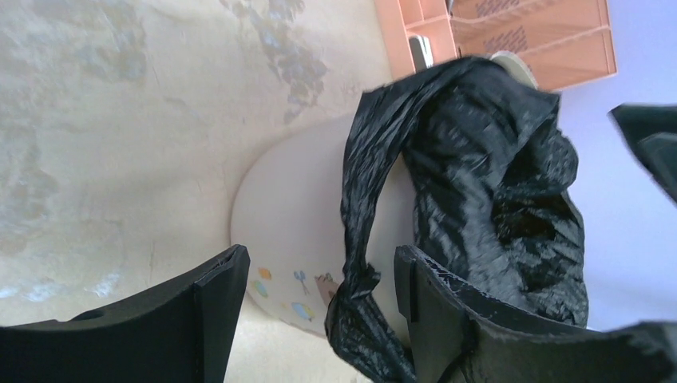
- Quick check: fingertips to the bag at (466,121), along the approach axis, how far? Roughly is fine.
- 6 centimetres
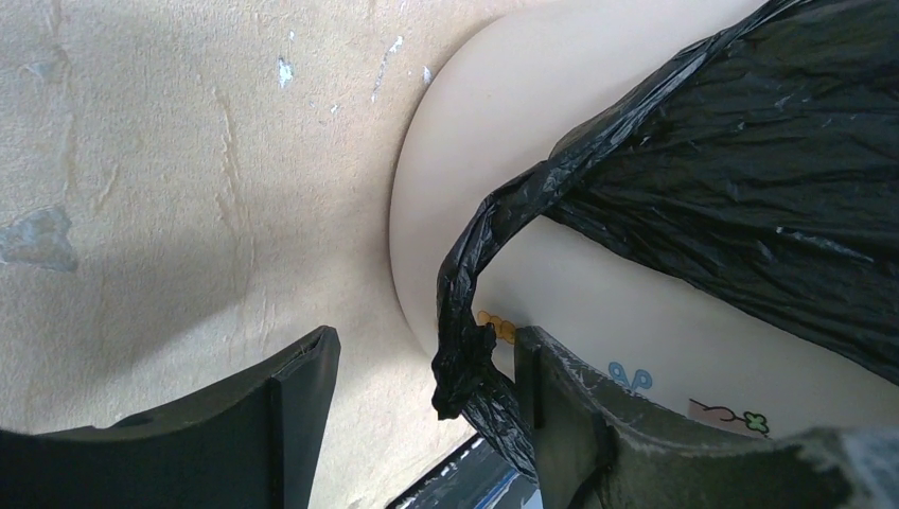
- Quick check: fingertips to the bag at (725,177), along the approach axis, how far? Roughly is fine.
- 1 centimetre
